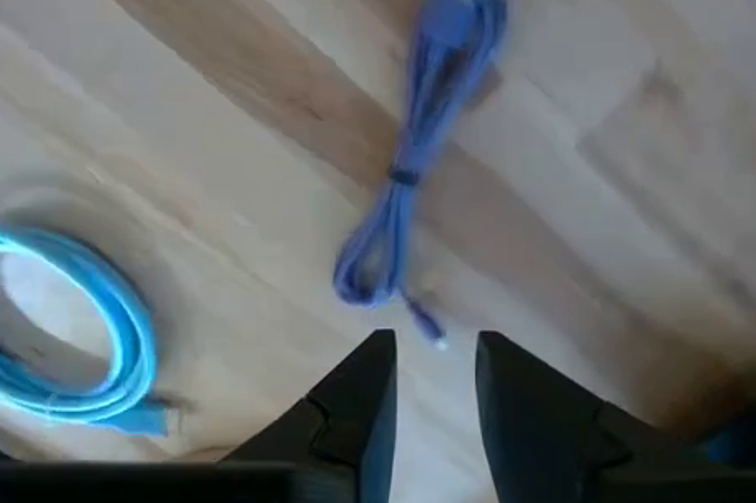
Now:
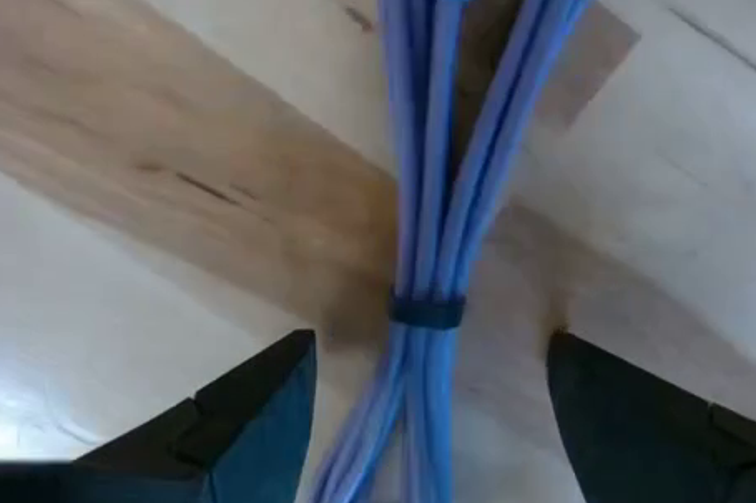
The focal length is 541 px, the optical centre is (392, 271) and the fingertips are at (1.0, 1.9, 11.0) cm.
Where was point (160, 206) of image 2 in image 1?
[292, 118]
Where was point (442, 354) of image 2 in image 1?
[412, 200]
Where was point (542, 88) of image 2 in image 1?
[465, 95]
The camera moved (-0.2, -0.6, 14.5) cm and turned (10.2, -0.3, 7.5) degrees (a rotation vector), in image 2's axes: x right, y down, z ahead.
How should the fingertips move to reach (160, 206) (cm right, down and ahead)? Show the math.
Same point in image 1: (292, 118)
Lens distortion: small
Without the rotation = (292, 118) rotated by (-10.2, 0.3, -7.5) degrees = (286, 231)
Shift in x = 286 - 160 = 126 px
Pixels from centre = 286 - 392 = -106 px
Depth = (focal length * move right - pixels from centre * move ahead) / shift = (541 * (-0.2) - (-106) * 14.5) / 126 = (-108.2 - (-1537)) / 126 = 1428.8 / 126 = 11.3 cm
Right of the camera = (x - centre x) * depth / focal length = (160 - 392) * 11.3 / 541 = -4.8 cm
Down from the camera = (y - centre y) * depth / focal length = (206 - 271) * 11.3 / 541 = -1.4 cm
Offset = (right, down, depth) - fingertips = (-4.8, -1.4, 11.3) - (1.0, 1.9, 11.0) = (-5.8, -3.3, 0.3) cm
Between the fingers? no
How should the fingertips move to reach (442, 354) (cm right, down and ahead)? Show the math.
Same point in image 1: (412, 200)
Lens distortion: small
Without the rotation = (412, 200) rotated by (-10.2, 0.3, -7.5) degrees = (412, 294)
Shift in y = 294 - 354 = -60 px
Pixels from centre = 294 - 271 = 23 px
Depth = (focal length * move down - pixels from centre * move ahead) / shift = (541 * (-0.6) - 23 * 14.5) / (-60) = (-324.6 - 333.5) / (-60) = -658.1 / (-60) = 11.0 cm
Right of the camera = (x - centre x) * depth / focal length = (442 - 392) * 11.0 / 541 = 1.0 cm
Down from the camera = (y - centre y) * depth / focal length = (354 - 271) * 11.0 / 541 = 1.7 cm
Offset = (right, down, depth) - fingertips = (1.0, 1.7, 11.0) - (1.0, 1.9, 11.0) = (0.0, -0.2, 0.0) cm
Between the fingers? yes
